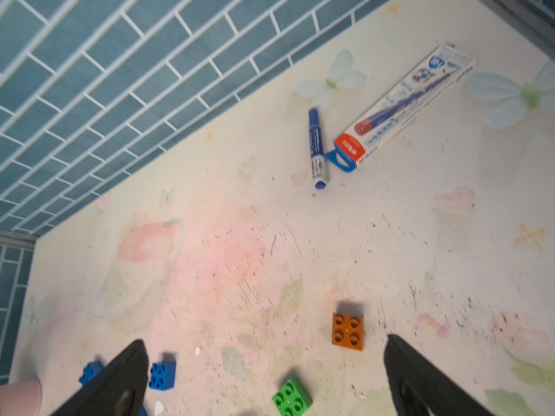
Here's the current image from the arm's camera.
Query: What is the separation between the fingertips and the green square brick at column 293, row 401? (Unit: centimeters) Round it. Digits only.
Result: 23
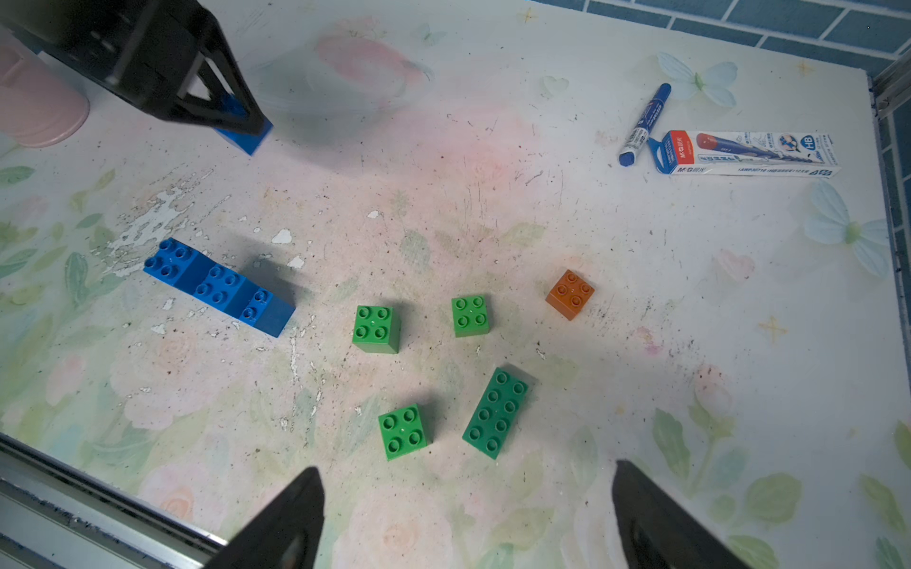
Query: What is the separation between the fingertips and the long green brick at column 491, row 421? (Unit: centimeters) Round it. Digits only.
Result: 18
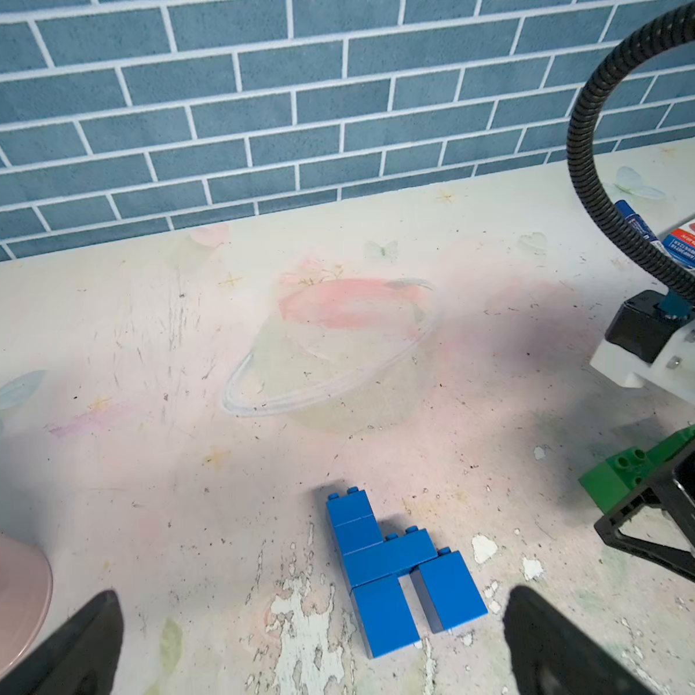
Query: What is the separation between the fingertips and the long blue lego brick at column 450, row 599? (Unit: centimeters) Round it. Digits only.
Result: 21
